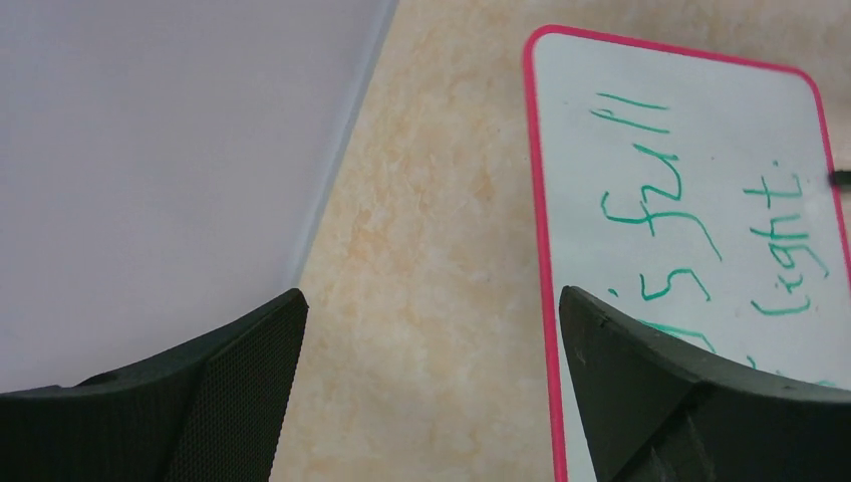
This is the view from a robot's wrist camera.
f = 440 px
fingertip advance needed to reach the propped whiteboard seen at 686,201 = 13.4 cm
fingertip-to-propped whiteboard seen at 686,201 lateral offset = 17.8 cm right
